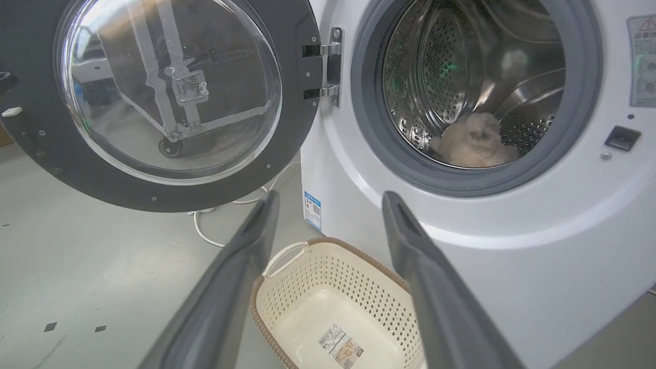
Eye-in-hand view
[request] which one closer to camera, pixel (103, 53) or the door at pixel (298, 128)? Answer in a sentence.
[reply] Between pixel (103, 53) and the door at pixel (298, 128), the one more in the foreground is pixel (103, 53).
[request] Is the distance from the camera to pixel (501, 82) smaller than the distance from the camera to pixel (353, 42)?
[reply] no
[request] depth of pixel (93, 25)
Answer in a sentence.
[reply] Seen from the camera, pixel (93, 25) lies at a depth of 28.6cm.
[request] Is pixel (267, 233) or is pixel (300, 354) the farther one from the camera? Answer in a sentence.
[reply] As for pixel (267, 233) and pixel (300, 354), the farther away is pixel (300, 354).
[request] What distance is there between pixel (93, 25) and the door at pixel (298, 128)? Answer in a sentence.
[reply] The vector from pixel (93, 25) to the door at pixel (298, 128) has a length of 32.0cm.
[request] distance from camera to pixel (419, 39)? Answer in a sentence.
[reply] From the viewpoint of this photo, pixel (419, 39) is 68.6cm away.
